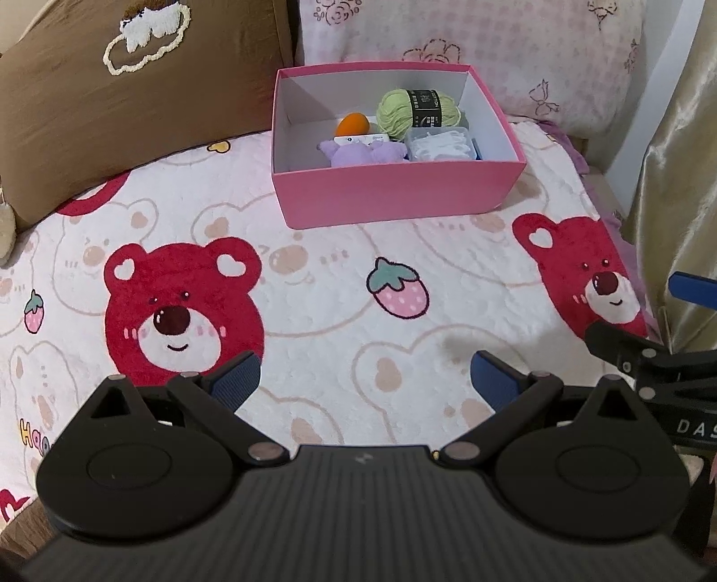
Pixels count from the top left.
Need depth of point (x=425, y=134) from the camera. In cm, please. 43.2 cm
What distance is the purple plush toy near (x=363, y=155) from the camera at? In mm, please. 402 mm
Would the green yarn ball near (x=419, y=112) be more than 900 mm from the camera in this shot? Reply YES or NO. NO
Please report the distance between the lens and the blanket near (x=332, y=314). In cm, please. 38.5 cm
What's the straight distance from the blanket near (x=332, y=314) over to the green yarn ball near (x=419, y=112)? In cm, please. 29.5 cm
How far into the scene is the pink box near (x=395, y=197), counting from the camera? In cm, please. 38.6 cm
